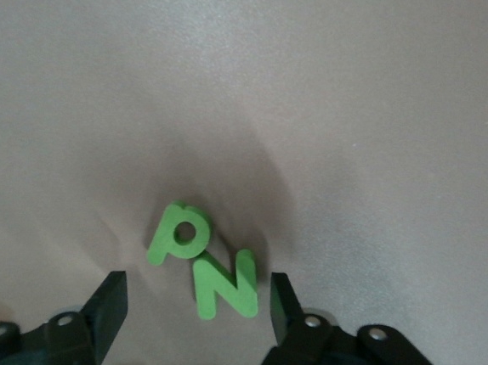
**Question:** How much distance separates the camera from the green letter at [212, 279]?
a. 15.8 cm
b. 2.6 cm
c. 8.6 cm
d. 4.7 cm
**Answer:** a

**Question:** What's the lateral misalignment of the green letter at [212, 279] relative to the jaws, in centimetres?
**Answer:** right by 0.8 cm

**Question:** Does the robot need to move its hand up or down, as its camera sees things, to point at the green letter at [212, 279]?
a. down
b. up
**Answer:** b

